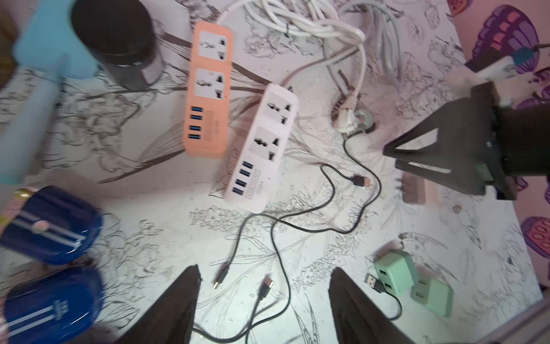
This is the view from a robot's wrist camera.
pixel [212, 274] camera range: 9.0 inches
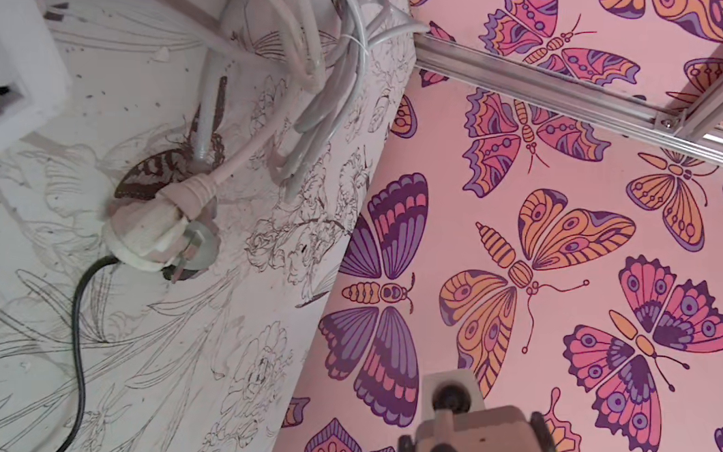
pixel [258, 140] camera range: 12.0 inches
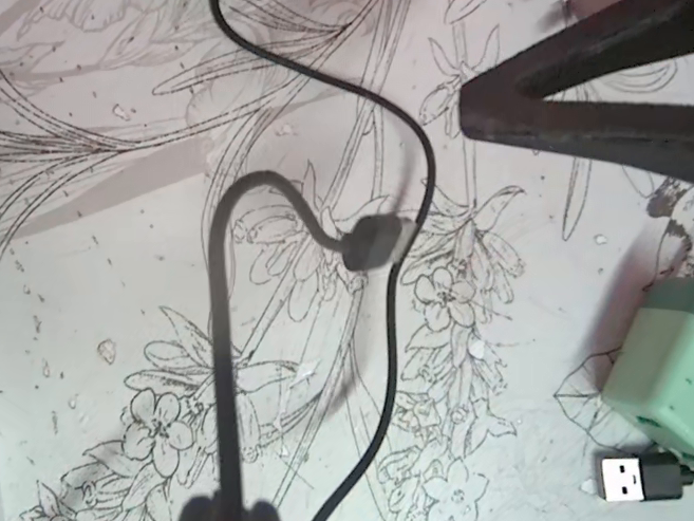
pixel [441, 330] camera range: 9.8 inches
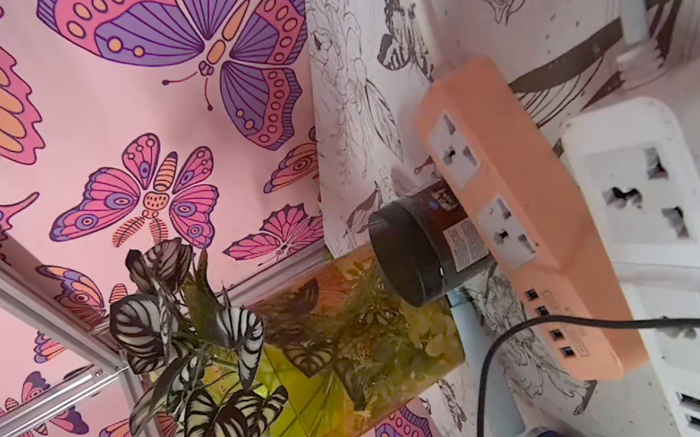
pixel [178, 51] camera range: 19.0 inches
